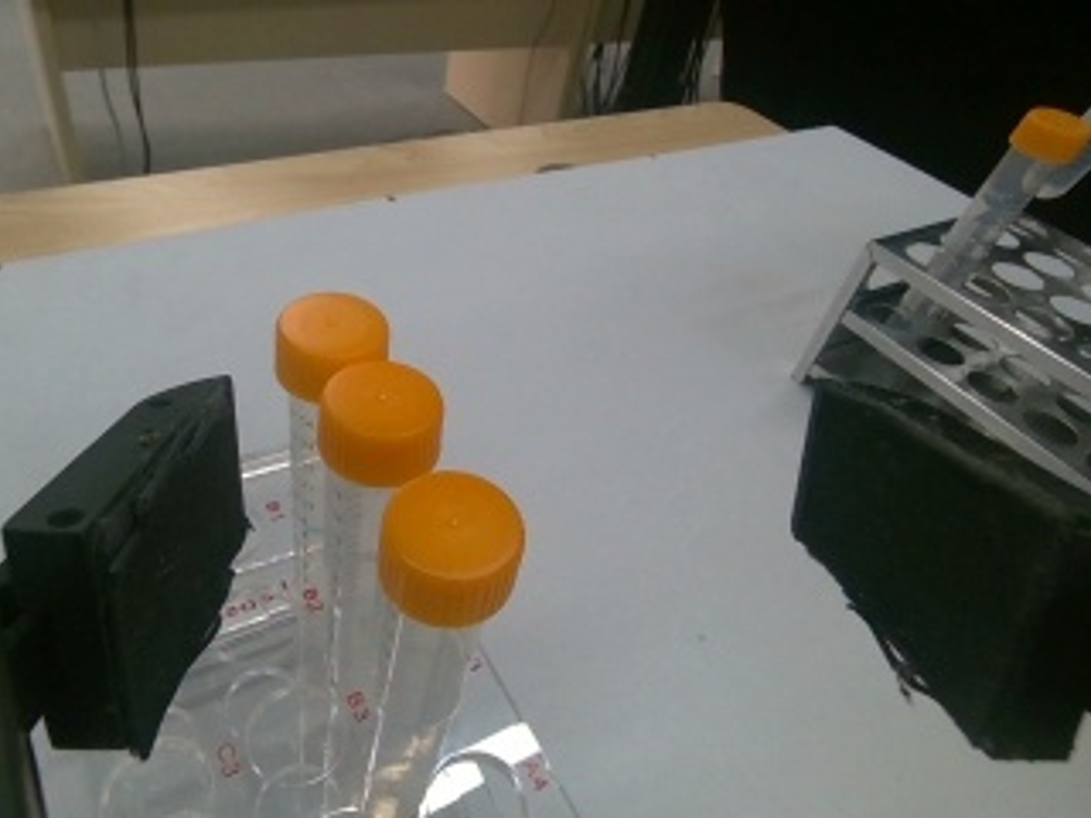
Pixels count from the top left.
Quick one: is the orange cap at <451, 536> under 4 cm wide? yes
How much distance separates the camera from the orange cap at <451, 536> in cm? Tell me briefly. Around 10.3 cm.
